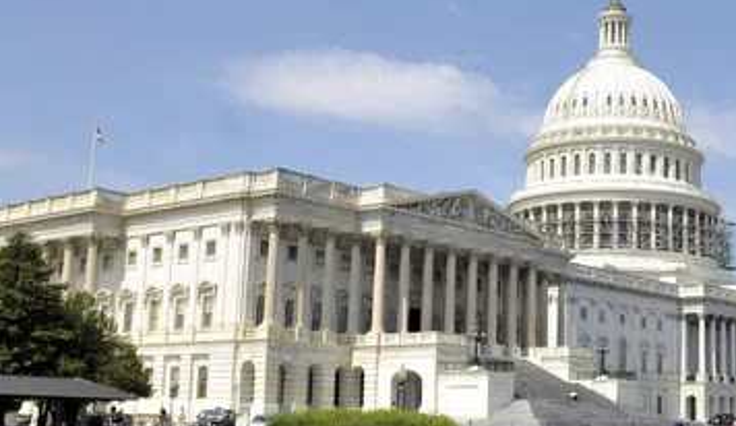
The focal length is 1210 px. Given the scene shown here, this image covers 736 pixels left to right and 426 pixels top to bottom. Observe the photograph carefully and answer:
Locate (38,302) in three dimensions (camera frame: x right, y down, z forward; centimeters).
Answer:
(-1899, 517, 7106)

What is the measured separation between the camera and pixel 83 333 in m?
74.0

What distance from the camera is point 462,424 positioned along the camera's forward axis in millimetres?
77188

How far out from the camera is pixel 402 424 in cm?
4223

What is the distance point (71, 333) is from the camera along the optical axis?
71034 millimetres

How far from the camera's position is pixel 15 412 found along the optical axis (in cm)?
7430

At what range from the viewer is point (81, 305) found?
248 feet

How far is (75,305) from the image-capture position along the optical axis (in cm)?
7484

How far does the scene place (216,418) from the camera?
199ft

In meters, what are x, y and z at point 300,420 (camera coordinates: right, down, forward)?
(-2.39, 7.42, 43.79)

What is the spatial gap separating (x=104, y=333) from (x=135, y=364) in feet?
9.82

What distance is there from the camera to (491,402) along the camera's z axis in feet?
260

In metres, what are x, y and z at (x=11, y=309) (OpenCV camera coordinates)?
(-20.25, 5.44, 70.12)
